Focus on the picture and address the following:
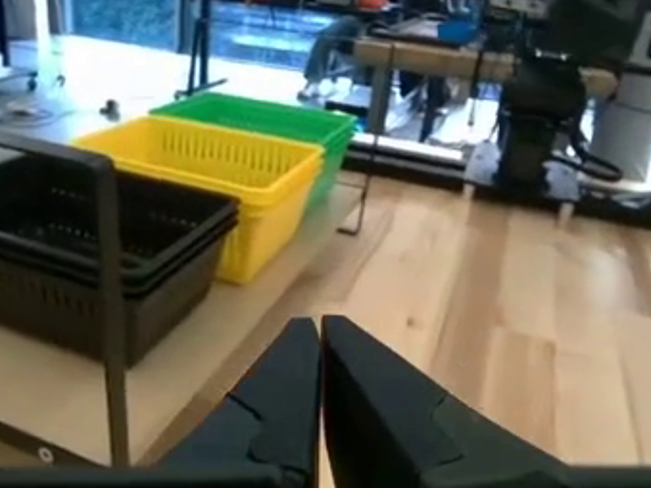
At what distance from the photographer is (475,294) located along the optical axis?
53.8cm

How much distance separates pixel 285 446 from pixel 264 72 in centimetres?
422.4

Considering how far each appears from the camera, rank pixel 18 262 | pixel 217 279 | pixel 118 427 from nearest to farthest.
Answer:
1. pixel 118 427
2. pixel 18 262
3. pixel 217 279

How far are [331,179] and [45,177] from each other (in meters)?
0.258

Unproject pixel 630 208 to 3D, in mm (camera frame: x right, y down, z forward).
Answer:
(338, -40, 731)

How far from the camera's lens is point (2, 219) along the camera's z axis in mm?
364

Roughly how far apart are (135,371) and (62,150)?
154 millimetres

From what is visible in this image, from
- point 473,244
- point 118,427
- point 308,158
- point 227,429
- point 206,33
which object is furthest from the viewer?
point 206,33

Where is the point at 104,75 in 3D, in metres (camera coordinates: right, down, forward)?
(-1.644, -1.248, 4.451)

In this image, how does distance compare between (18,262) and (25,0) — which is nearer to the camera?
(18,262)

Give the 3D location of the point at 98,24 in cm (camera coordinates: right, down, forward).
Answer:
(-171.3, -166.0, 450.7)

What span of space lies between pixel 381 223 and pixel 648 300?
246 mm

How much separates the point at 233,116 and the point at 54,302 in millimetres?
315

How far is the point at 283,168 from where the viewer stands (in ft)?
1.530

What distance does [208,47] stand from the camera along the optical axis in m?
4.153

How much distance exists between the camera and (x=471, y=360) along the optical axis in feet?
1.466

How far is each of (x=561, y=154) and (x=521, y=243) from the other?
0.189 meters

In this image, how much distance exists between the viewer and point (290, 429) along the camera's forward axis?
0.066m

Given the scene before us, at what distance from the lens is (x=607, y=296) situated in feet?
1.851

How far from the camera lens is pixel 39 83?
4.370 m

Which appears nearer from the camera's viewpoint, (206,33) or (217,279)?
(217,279)

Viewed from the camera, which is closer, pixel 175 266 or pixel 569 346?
pixel 175 266

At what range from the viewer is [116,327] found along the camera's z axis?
22.5cm
